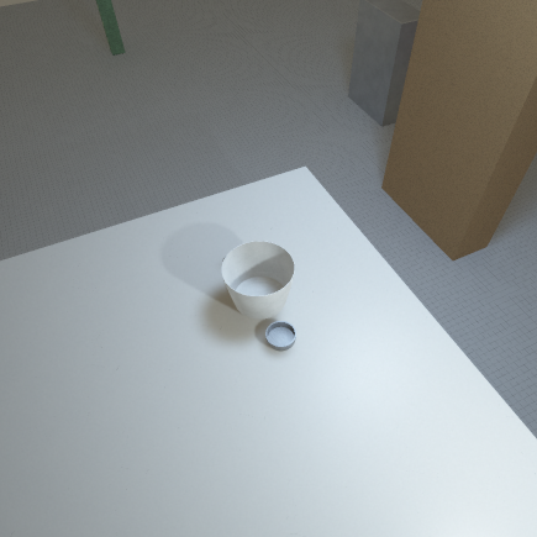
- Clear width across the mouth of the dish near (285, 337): 2 in
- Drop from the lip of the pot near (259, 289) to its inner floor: 4 in
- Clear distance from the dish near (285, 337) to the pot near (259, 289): 1 in
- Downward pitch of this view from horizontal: 49 degrees
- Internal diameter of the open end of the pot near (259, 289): 6 in
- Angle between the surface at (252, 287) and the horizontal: 0 degrees
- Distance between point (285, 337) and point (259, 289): 5 in
